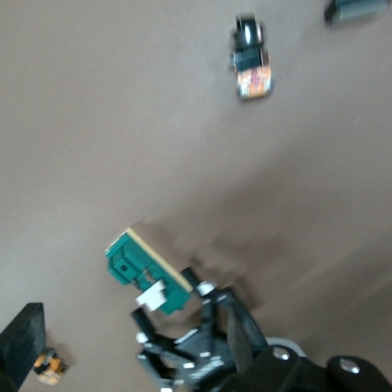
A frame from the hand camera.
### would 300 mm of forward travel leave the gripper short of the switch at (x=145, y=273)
No

